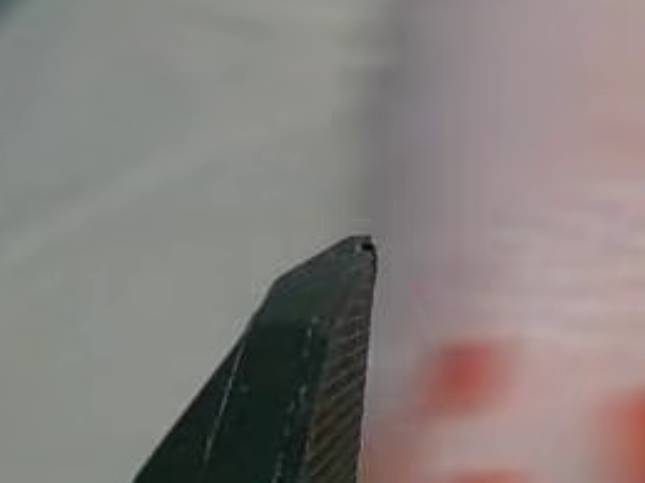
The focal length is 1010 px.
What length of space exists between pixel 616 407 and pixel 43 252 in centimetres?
45.5

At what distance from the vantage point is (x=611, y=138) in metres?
0.275

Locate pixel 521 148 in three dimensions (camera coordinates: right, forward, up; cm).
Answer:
(6.0, 29.5, 2.8)

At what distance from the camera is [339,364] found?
9.0 cm

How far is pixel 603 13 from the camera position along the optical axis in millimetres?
330

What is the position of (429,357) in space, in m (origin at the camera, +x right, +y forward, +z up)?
(0.028, 0.259, -0.029)

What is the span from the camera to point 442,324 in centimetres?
26.4

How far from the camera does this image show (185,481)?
0.254ft

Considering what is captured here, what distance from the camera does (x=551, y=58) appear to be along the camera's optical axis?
1.064ft

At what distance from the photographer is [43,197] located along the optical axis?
2.145 ft

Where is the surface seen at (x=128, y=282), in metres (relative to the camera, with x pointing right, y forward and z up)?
(-0.101, 0.565, -0.020)

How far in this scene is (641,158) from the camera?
0.263 m

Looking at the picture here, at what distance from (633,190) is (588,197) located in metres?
0.012

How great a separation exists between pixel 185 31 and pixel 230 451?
0.721 metres

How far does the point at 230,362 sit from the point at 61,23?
0.788 metres

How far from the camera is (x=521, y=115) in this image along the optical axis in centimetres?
30.9
